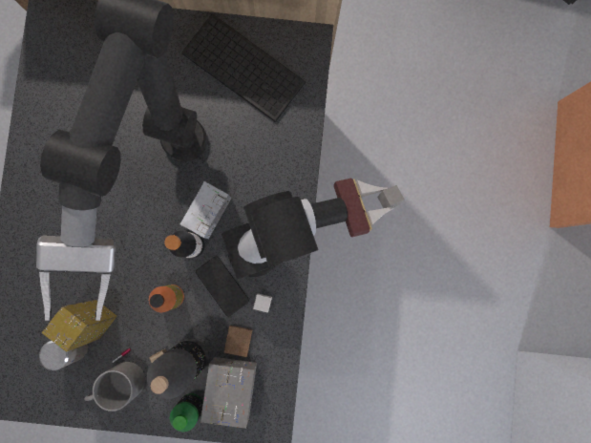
* **the bottle at (177,369) or the phone at (221,285) farther away:** the phone
* **the box at (205,210) to the can at (58,356) dist:** 0.46 m
* **viewer distance to the can at (58,356):** 1.18 m
